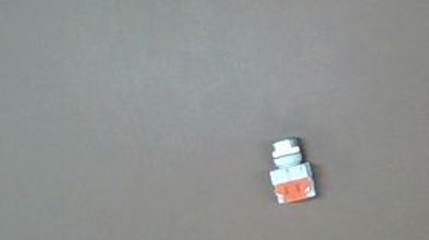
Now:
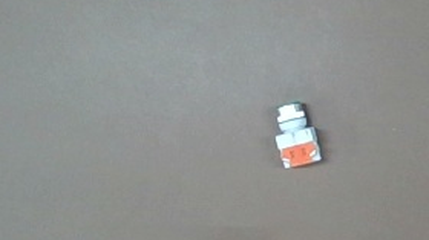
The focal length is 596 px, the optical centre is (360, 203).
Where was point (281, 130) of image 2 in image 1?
[275, 165]
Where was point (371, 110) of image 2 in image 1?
[367, 146]
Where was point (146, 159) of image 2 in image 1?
[139, 190]
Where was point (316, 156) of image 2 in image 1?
[310, 192]
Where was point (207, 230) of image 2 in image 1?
out of view
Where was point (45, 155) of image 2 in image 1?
[37, 184]
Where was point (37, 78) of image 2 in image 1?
[31, 107]
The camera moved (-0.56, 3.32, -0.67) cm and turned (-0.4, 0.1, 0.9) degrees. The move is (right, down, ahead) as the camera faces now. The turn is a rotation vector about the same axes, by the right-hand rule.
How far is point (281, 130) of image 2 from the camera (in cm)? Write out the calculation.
Match in image 1: (275, 165)
Lens distortion: small
Corrected for the turn = (275, 165) rotated by (0.4, -0.1, -0.9) degrees = (273, 162)
Disparity in y = 162 - 130 = 32 px
Pixels from centre = 162 - 203 = -41 px
Depth = (focal length * move down - pixels from centre * move ahead) / disparity = (596 * 3.32 - (-41) * (-0.67)) / 32 = (1978.72 - 27.47) / 32 = 1951.25 / 32 = 61.0 cm
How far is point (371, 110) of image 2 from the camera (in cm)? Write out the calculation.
Match in image 1: (367, 146)
Lens distortion: small
Corrected for the turn = (367, 146) rotated by (0.4, -0.1, -0.9) degrees = (365, 142)
Disparity in y = 142 - 110 = 32 px
Pixels from centre = 142 - 203 = -61 px
Depth = (focal length * move down - pixels from centre * move ahead) / disparity = (596 * 3.32 - (-61) * (-0.67)) / 32 = (1978.72 - 40.87) / 32 = 1937.85 / 32 = 60.6 cm
